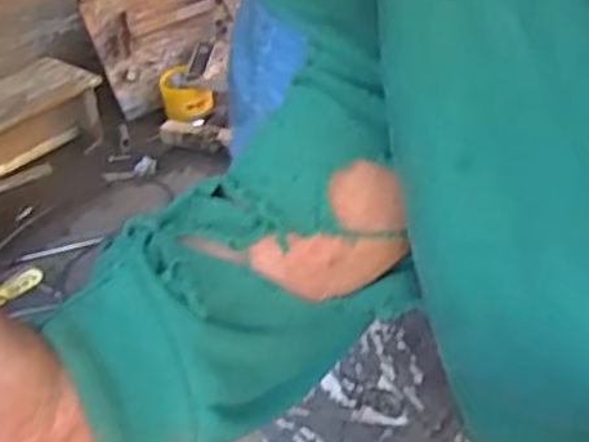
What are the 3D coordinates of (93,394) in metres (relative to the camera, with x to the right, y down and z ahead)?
(-0.069, 0.059, 0.275)

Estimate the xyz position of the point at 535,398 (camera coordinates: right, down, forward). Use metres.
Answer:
(0.089, 0.067, 0.331)

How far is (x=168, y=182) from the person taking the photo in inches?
63.83

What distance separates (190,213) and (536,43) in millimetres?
137

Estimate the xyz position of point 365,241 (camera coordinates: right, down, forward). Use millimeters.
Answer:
(25, 7, 317)

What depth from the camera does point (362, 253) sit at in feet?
1.06

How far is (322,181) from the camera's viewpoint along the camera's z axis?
12.25 inches

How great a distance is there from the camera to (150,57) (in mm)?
1888

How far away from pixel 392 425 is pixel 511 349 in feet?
0.78

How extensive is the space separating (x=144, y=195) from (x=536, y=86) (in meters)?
1.40

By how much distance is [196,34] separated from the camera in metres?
1.95

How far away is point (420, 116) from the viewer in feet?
0.87

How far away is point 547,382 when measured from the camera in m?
0.32

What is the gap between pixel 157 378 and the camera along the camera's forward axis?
284mm

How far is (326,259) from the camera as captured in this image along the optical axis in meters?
0.32

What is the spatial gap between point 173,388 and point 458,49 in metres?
0.15
